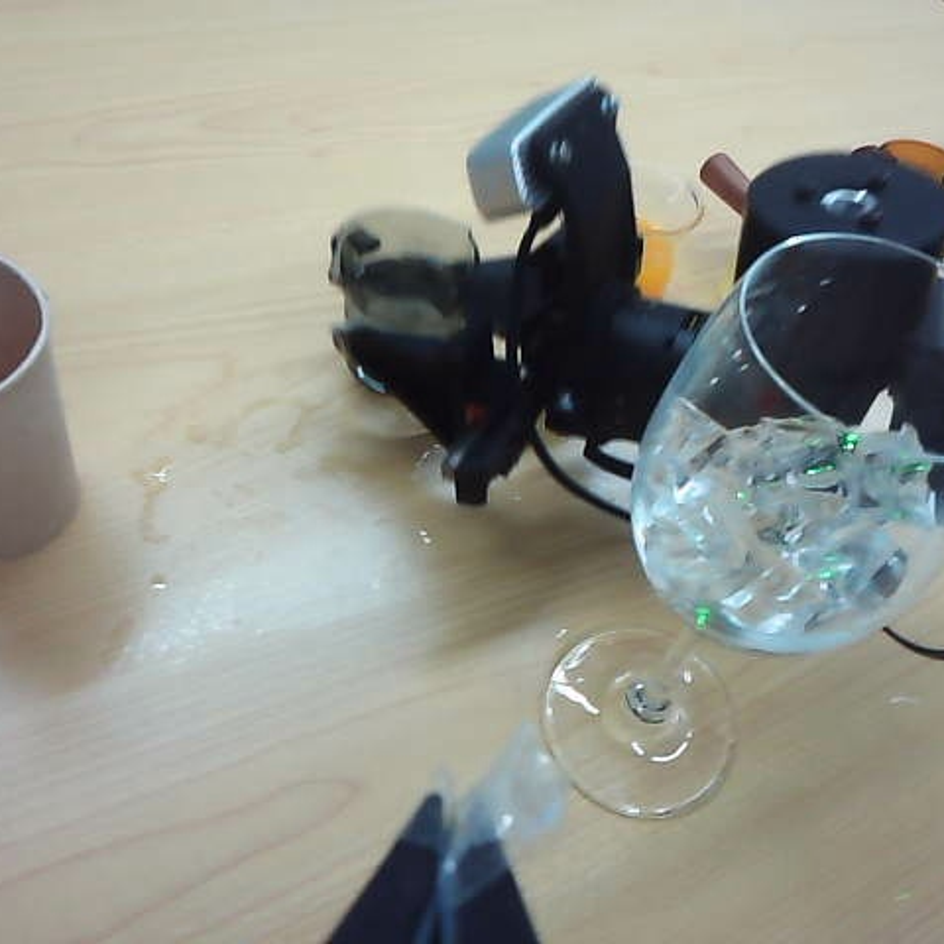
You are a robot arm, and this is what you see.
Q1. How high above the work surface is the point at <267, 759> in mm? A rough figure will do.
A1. 0

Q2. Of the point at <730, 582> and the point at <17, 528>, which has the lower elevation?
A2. point at <17, 528>

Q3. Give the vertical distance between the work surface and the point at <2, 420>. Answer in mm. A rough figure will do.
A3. 80

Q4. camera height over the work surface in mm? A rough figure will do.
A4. 314

